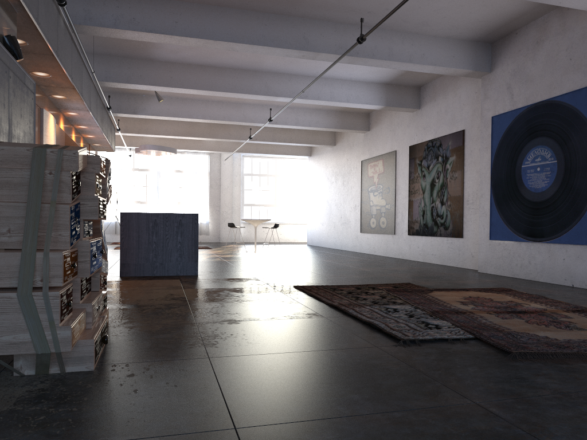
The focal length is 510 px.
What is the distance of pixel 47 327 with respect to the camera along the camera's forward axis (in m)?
2.50

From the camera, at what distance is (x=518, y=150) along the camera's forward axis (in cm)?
805

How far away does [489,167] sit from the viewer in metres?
8.77

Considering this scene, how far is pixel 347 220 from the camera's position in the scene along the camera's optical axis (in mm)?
15948

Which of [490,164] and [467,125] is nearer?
[490,164]

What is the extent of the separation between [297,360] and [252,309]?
1.87 meters

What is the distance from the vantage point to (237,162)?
71.3 ft

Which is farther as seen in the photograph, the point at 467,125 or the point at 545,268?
the point at 467,125

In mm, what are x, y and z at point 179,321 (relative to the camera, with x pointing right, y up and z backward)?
(-1124, -745, -4199)

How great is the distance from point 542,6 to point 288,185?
53.0 feet

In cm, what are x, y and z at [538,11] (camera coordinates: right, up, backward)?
(326, 321, -741)

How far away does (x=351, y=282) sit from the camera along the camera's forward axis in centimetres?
720

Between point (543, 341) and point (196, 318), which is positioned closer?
point (543, 341)

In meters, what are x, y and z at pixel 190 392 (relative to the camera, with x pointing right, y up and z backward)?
(-0.60, -0.77, -2.44)

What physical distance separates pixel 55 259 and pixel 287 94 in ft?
28.4

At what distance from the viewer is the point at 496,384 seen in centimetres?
262

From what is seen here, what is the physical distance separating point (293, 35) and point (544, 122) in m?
3.97

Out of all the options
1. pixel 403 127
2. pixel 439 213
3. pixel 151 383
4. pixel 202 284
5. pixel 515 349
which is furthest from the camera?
pixel 403 127

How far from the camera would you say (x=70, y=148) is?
294 centimetres

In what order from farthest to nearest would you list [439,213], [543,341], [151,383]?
[439,213] → [543,341] → [151,383]

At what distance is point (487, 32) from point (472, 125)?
1868mm

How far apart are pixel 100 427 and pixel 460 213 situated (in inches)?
350

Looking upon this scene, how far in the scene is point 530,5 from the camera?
7.22 meters
